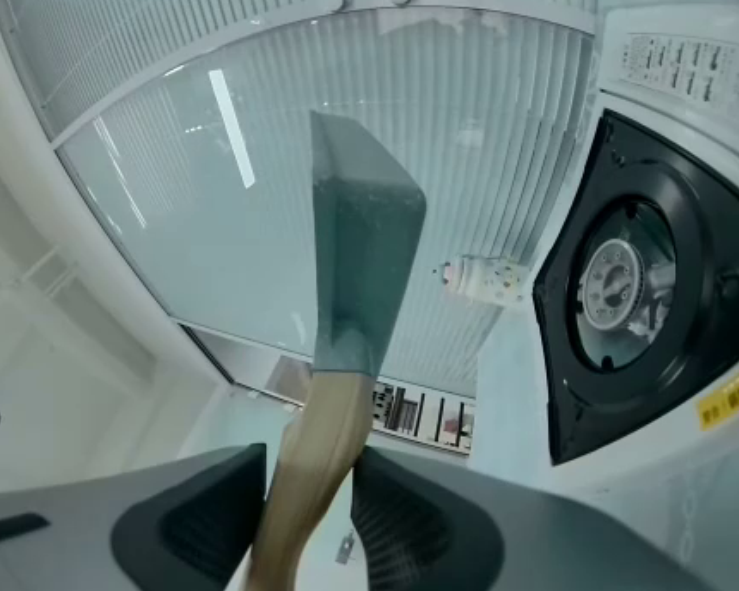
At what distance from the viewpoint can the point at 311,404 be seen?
86mm

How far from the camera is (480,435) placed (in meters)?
0.583

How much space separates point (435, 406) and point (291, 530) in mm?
2636

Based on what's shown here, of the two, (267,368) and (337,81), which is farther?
(267,368)

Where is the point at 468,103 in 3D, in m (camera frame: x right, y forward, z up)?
(0.177, 0.393, 0.318)

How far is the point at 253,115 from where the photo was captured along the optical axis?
1.495 ft

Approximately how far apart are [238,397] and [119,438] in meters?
1.413

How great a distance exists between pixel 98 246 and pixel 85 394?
5.619ft

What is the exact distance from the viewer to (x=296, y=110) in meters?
0.444

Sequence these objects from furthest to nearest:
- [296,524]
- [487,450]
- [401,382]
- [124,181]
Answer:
[401,382]
[124,181]
[487,450]
[296,524]

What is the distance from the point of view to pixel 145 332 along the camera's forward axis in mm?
1668

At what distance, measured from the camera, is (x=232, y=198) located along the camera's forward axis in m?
0.619

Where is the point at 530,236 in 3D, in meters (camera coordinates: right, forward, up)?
(0.344, 0.537, 0.128)

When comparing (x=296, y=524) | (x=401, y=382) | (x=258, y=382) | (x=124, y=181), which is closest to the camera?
(x=296, y=524)

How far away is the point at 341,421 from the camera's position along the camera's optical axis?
8.4 centimetres

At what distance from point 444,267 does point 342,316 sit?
44.4cm

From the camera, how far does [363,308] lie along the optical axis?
0.095m

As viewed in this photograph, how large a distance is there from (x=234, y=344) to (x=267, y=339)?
1051 millimetres

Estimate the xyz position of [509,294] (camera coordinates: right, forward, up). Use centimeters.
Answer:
(25.1, 46.0, 0.5)

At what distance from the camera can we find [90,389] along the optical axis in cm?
142.2

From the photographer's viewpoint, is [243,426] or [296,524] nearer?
[296,524]

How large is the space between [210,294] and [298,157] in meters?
0.780

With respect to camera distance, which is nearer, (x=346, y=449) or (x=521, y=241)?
(x=346, y=449)
